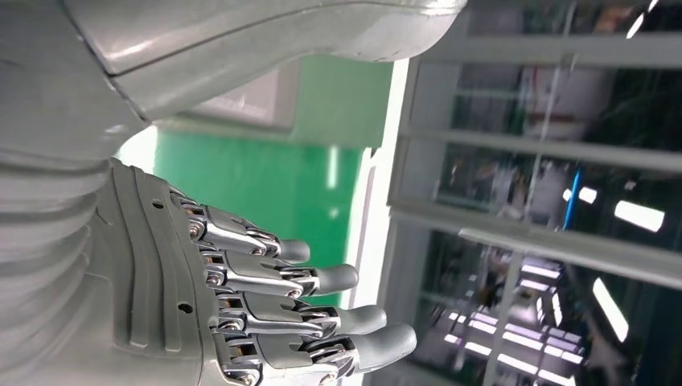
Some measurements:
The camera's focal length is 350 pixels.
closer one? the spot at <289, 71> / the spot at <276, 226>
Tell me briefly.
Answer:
The spot at <289, 71>, I think.
